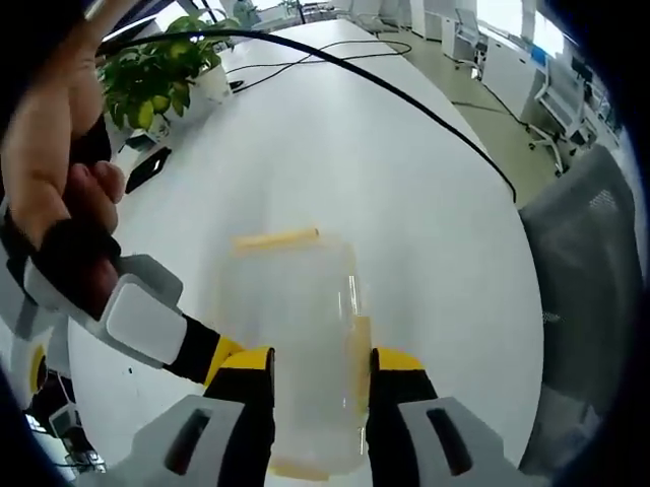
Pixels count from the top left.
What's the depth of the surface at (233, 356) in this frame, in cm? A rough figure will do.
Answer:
9 centimeters.
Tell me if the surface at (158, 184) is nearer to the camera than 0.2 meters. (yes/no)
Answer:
No.
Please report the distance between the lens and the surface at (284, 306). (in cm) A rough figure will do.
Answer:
20 centimeters.
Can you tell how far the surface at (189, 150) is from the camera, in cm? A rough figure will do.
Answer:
35 centimeters.
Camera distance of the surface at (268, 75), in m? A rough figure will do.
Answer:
0.43 meters.
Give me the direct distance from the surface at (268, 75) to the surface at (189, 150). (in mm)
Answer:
309 millimeters.
